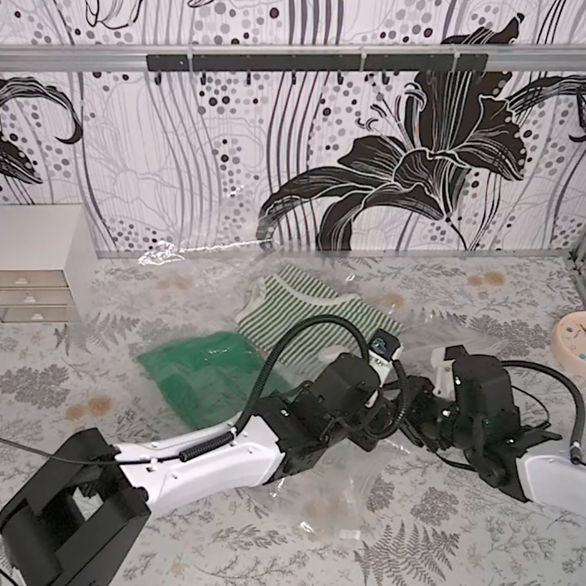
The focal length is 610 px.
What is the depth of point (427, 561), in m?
0.852
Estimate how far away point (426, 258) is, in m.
1.235
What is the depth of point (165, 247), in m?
1.227
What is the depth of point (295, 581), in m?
0.838
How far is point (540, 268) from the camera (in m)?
1.214
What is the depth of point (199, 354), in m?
1.031
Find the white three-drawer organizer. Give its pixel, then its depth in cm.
(34, 263), 102.5 cm
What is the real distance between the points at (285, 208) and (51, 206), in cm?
45.2
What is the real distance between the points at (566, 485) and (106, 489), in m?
0.434
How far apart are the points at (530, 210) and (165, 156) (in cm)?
71.7
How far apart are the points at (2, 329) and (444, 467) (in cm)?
81.0
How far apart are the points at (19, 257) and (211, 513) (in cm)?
53.5
